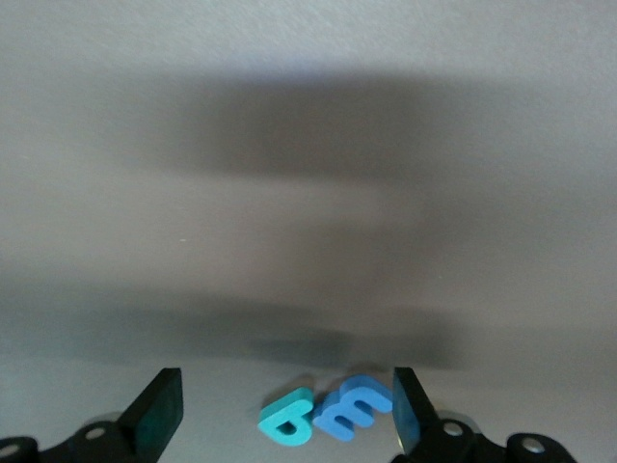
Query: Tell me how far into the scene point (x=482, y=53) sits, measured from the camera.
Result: 11.8 centimeters
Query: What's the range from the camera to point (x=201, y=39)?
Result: 11.7 centimeters
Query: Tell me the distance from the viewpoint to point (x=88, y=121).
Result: 12.8 centimeters
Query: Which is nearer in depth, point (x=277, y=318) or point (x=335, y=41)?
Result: Point (x=335, y=41)
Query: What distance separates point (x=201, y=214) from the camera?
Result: 14.3 centimeters
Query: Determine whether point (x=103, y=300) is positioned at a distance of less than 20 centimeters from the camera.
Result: Yes
